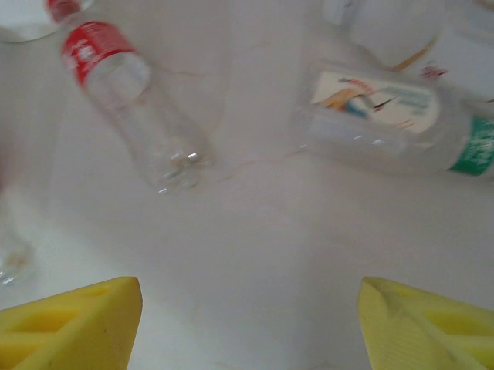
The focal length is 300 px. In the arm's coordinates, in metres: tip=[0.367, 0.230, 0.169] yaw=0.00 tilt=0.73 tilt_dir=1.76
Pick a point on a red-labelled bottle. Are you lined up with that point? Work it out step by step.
Red-labelled bottle: pixel (127, 92)
Where the gripper would land if it went straight down: (281, 274)
Error right in the picture ≈ -0.123 m
Error up in the picture ≈ 0.148 m
Picture right, in the arm's axes = (cos(yaw), sin(yaw)) = (cos(0.00), sin(0.00)) = (1.000, 0.000)
Picture up, in the arm's axes = (-sin(yaw), cos(yaw)) = (0.000, 1.000)
Move = error right * picture right + error up * picture up = -0.123 * (1.000, 0.000) + 0.148 * (0.000, 1.000) = (-0.123, 0.148) m
New position = tip + move = (0.367, 0.230) + (-0.123, 0.148) = (0.244, 0.378) m
Distance to move = sqrt((-0.123)^2 + 0.148^2) = 0.192 m
Lined up (within 0.02 m)? 0.192 >= 0.02, so no
